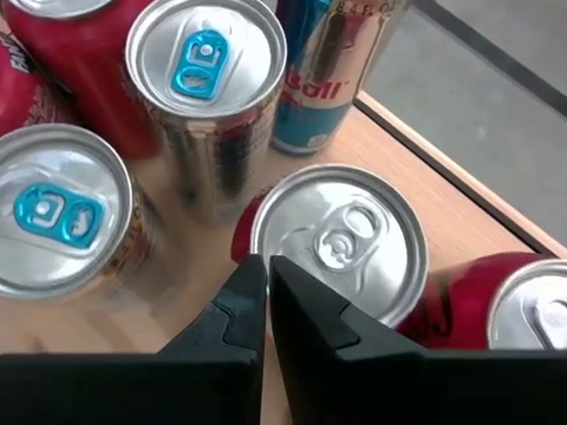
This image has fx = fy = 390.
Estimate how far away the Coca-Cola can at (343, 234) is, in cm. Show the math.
True span ≈ 5.8 cm
Edge pixels: (258, 197), (426, 270)
Apparent span = √((426 - 258)² + (270 - 197)²) = 183 px
Distance from the camera = focal length × true span / apparent span = 390 × 5.8 / 183 = 12.4 cm
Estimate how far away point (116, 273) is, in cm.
11.2
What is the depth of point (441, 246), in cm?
24.4
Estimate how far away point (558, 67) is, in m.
1.37
